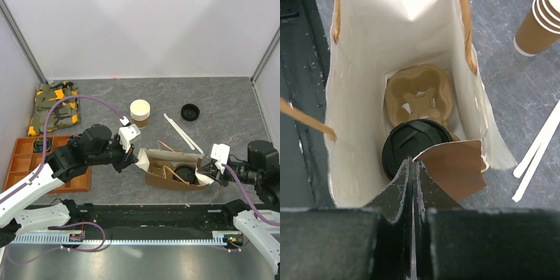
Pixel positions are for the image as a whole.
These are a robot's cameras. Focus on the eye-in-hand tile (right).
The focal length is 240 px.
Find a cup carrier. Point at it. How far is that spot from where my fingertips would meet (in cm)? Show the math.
Where the fingertips would meet: at (413, 167), depth ≈ 14.9 cm
Cup carrier: at (419, 99), depth ≈ 40.7 cm
Ahead = object depth - fingertip depth = 40.7 - 14.9 = 25.8 cm
Right of the fingertips ≈ 0.6 cm
Down from the fingertips ≈ -7.9 cm
Straight-line distance = √(ahead² + right² + down²) = √(25.8² + 0.6² + (-7.9)²) = 27.0 cm
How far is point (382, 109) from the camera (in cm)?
38.7
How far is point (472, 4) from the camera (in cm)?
51.6
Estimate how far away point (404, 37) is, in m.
0.31
